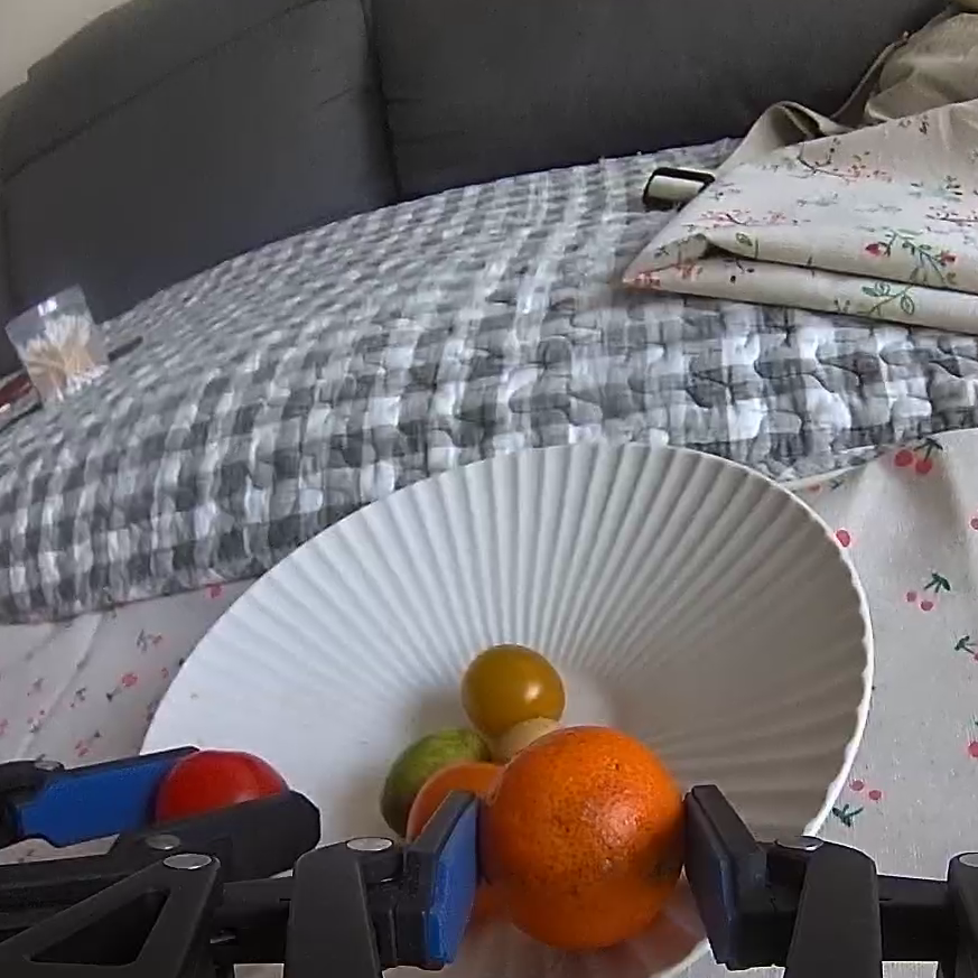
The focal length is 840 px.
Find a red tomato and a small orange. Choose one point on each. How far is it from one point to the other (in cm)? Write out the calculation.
Red tomato: pixel (212, 780), depth ≈ 18.7 cm
Small orange: pixel (579, 836), depth ≈ 12.2 cm
Gap across the image ≈ 9.0 cm
Depth gap = 18.7 - 12.2 = 6.5 cm
Total distance = √(gap across the image² + depth gap²) = √(9.0² + 6.5²) = 11.1 cm
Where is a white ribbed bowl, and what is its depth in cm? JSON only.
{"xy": [697, 607], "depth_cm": 24.3}
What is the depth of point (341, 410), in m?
0.36
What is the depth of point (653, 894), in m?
0.12
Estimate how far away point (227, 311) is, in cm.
58.4
